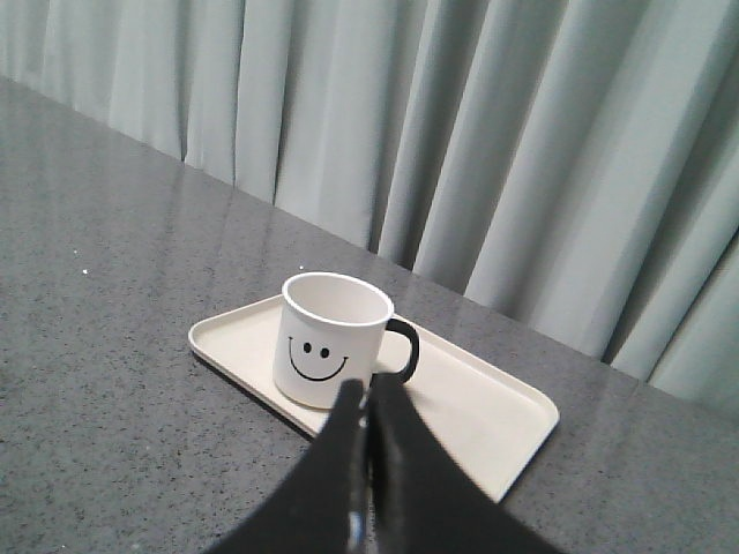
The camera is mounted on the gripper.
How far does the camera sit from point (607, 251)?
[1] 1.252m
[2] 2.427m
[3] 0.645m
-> [3] 0.645m
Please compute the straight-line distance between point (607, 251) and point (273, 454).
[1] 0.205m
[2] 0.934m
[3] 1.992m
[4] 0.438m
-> [4] 0.438m
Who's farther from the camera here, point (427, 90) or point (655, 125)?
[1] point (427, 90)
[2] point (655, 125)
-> [1] point (427, 90)
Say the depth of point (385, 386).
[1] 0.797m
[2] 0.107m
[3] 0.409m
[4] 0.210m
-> [2] 0.107m
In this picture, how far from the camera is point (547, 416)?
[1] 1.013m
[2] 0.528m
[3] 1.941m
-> [2] 0.528m
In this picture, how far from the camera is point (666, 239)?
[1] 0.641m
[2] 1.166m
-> [1] 0.641m
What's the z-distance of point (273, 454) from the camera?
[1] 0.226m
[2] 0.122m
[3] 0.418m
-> [3] 0.418m
